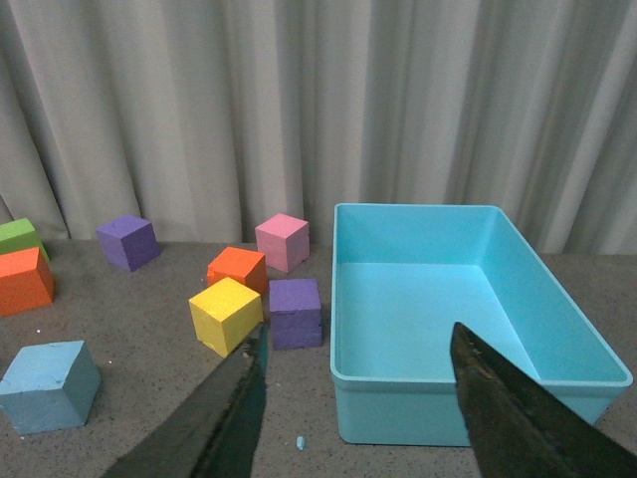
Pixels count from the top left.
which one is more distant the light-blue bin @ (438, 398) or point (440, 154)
The more distant is point (440, 154).
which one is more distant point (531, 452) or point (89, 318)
The more distant is point (89, 318).
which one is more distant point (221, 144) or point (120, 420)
The more distant is point (221, 144).
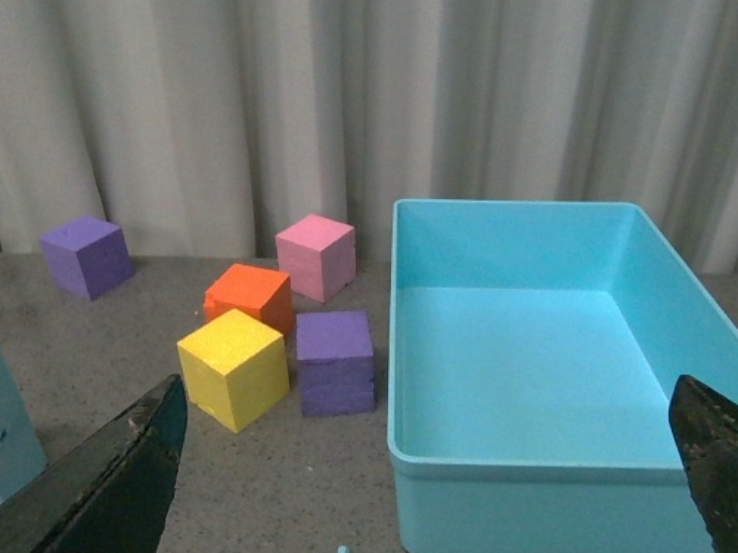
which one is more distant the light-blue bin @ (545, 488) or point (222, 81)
The more distant is point (222, 81).
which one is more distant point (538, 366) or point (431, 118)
The more distant is point (431, 118).
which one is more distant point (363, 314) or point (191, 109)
The more distant is point (191, 109).
